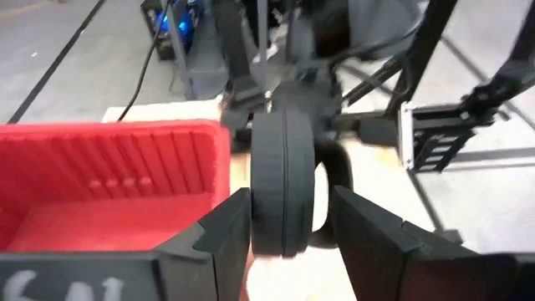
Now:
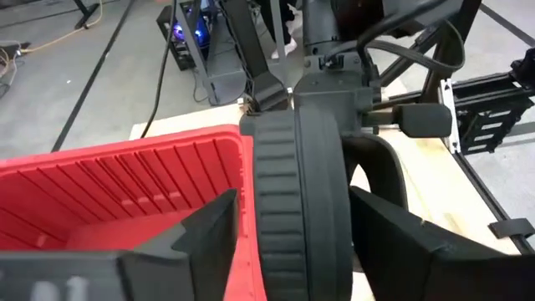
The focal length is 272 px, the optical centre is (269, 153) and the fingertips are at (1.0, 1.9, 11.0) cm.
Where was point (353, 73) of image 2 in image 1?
[323, 86]
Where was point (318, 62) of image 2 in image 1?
[295, 72]
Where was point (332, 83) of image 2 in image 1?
[305, 92]
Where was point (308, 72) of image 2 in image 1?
[286, 80]
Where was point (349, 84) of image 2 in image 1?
[319, 95]
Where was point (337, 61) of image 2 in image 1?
[311, 74]
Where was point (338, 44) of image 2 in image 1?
[314, 60]
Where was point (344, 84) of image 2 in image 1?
[315, 95]
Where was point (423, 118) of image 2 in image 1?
[376, 131]
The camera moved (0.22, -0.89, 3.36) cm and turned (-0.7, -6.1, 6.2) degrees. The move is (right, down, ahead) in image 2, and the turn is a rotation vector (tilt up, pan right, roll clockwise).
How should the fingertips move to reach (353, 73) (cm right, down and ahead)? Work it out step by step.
Match in image 1: (323, 86)
Lens distortion: small
With the camera's turn undone = (323, 86) rotated by (0.7, 6.1, -6.2) degrees = (346, 73)
Shift in x = 346 - 353 = -7 px, too small to triangulate
Estimated depth: about 20.9 cm
Right of the camera = (x - centre x) * depth / focal length = (353 - 269) * 20.9 / 272 = 6.5 cm
Down from the camera = (y - centre y) * depth / focal length = (73 - 153) * 20.9 / 272 = -6.1 cm
From the fingertips = (right, down, depth) - fingertips = (6.5, -6.1, 20.9) - (1.0, 1.9, 11.0) = (5.5, -8.0, 9.9) cm
Between the fingers? no
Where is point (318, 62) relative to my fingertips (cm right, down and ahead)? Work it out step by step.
Match in image 1: (295, 72)
Lens distortion: small
With the camera's turn undone = (295, 72) rotated by (0.7, 6.1, -6.2) degrees = (315, 63)
Shift in x = 315 - 318 = -3 px, too small to triangulate
Estimated depth: about 23.2 cm
Right of the camera = (x - centre x) * depth / focal length = (318 - 269) * 23.2 / 272 = 4.2 cm
Down from the camera = (y - centre y) * depth / focal length = (62 - 153) * 23.2 / 272 = -7.8 cm
From the fingertips = (right, down, depth) - fingertips = (4.2, -7.8, 23.2) - (1.0, 1.9, 11.0) = (3.2, -9.7, 12.2) cm
Between the fingers? no
